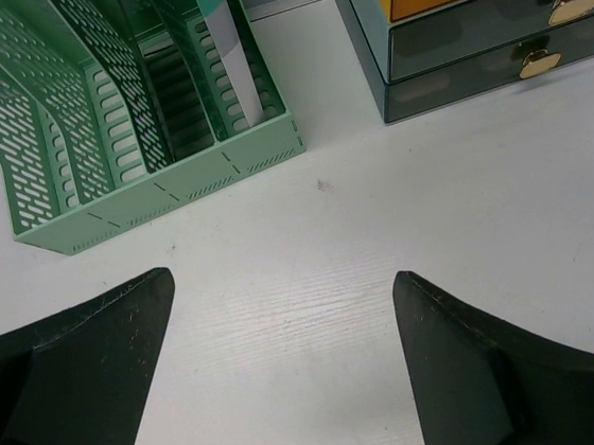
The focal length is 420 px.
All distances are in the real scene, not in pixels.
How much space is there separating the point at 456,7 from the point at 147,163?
0.327 m

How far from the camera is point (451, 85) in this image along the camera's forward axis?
445 millimetres

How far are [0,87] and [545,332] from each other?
2.252 feet

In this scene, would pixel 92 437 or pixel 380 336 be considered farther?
pixel 380 336

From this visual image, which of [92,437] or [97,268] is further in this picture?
[97,268]

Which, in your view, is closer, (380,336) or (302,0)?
(380,336)

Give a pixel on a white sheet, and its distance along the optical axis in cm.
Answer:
(228, 54), 32.5 cm

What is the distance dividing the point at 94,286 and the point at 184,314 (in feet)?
0.407

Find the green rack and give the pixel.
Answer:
[123,128]

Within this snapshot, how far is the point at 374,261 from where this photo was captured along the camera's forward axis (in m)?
0.450

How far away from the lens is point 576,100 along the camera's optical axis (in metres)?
0.459

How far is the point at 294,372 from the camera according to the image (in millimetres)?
433

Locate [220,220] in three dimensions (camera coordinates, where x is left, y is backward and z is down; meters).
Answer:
(0.092, -0.496, -0.002)

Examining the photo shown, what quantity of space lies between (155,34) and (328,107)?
270 millimetres

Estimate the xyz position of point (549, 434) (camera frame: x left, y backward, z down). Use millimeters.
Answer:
(-38, -61, 32)

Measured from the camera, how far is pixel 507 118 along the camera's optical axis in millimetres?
467

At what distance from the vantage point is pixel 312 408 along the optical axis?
420 millimetres

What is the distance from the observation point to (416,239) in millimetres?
448

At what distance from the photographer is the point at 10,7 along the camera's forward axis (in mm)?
460
